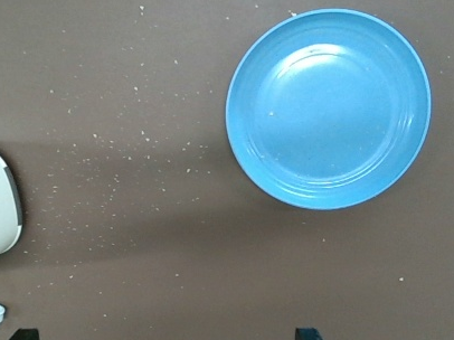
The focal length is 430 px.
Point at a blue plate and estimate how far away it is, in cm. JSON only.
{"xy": [330, 94], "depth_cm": 44.1}
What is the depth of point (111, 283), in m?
0.53
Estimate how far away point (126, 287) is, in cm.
52.5
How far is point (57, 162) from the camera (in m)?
0.49
